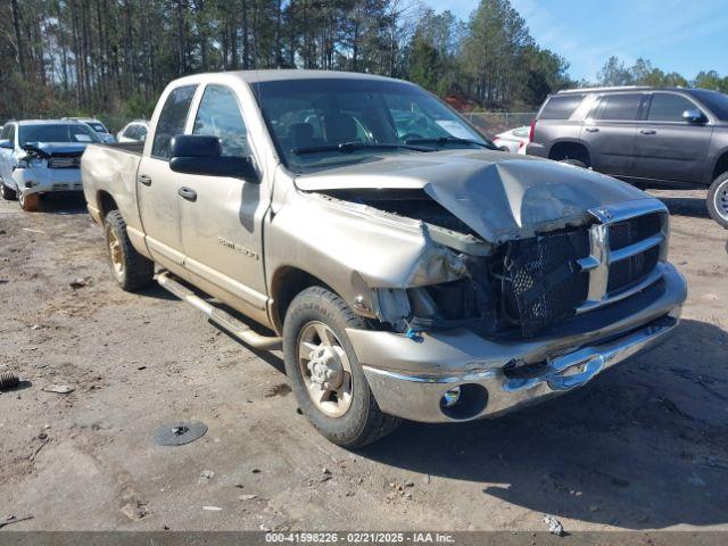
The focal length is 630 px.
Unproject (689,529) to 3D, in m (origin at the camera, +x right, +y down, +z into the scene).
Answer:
(1.43, 1.13, 2.77)

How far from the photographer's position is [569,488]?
10.1ft

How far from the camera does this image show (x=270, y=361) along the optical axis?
4.72 meters

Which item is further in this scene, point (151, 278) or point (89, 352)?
point (151, 278)

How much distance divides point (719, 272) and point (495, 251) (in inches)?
207

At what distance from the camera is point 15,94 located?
3828 centimetres

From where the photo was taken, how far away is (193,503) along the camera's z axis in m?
3.03

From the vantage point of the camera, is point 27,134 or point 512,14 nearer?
point 27,134

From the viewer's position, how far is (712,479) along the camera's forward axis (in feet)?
10.3

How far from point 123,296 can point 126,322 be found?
0.89 meters

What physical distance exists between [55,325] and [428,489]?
406 cm

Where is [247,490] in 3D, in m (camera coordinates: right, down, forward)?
(-0.58, 1.08, 3.12)

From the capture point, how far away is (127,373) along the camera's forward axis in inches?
181

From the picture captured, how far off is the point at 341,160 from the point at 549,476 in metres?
2.14

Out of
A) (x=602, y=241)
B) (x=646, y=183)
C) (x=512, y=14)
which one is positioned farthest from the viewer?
(x=512, y=14)

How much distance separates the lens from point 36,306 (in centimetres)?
625

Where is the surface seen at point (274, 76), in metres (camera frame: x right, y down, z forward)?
(-0.62, -1.37, 4.40)

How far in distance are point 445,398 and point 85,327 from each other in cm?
394

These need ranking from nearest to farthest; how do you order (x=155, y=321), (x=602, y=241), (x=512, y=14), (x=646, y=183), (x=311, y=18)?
(x=602, y=241) → (x=155, y=321) → (x=646, y=183) → (x=311, y=18) → (x=512, y=14)

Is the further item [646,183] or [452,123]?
[646,183]

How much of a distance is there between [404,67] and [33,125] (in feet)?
162

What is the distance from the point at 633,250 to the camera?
11.2 feet

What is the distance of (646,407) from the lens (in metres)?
3.87
